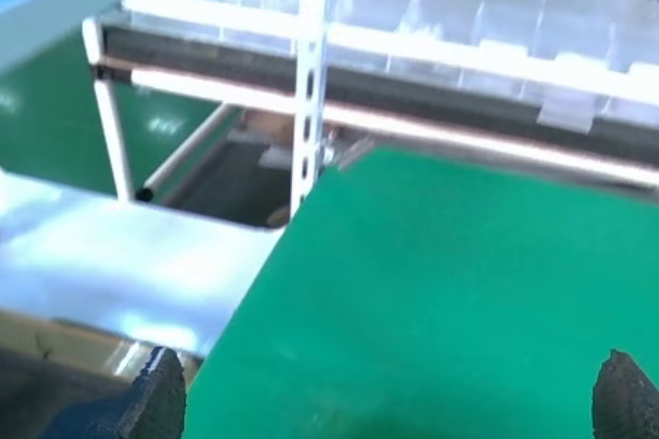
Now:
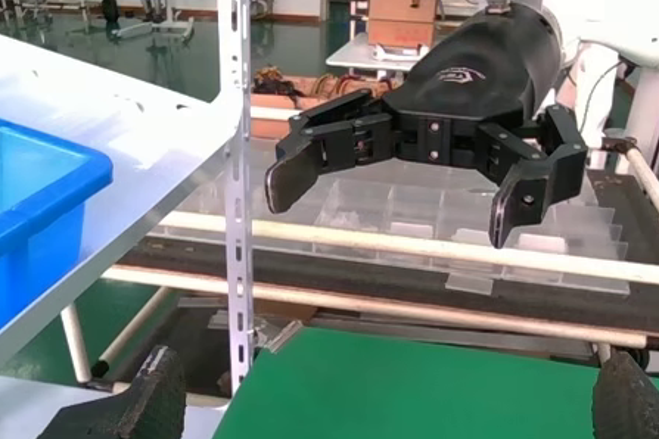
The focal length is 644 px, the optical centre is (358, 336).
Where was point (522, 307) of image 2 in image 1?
[625, 148]
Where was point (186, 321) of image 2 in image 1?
[235, 155]
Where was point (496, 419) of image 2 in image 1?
[594, 262]
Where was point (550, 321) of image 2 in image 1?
[654, 169]
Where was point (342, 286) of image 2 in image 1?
[418, 111]
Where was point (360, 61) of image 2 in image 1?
out of view
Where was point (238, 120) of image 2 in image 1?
out of view
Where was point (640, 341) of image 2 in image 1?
out of view
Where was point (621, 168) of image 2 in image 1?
out of view
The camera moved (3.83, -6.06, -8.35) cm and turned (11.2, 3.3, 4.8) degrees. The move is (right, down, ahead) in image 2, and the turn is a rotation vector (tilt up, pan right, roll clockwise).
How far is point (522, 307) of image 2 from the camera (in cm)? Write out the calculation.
Same point in image 1: (625, 148)
Lens distortion: small
Corrected for the turn = (625, 148) rotated by (-11.2, -3.3, -4.8) degrees = (563, 263)
Shift in y = 263 - 307 = -44 px
Pixels from centre = 263 - 336 = -73 px
Depth = (focal length * move down - pixels from centre * move ahead) / shift = (644 * (-6.06) - (-73) * (-8.35)) / (-44) = (-3902.64 - 609.55) / (-44) = -4512.19 / (-44) = 102.5 cm
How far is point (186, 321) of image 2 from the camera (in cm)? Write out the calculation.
Same point in image 1: (235, 155)
Lens distortion: small
Corrected for the turn = (235, 155) rotated by (-11.2, -3.3, -4.8) degrees = (191, 296)
Shift in y = 296 - 321 = -25 px
Pixels from centre = 296 - 336 = -40 px
Depth = (focal length * move down - pixels from centre * move ahead) / shift = (644 * (-6.06) - (-40) * (-8.35)) / (-25) = (-3902.64 - 334) / (-25) = -4236.64 / (-25) = 169.5 cm
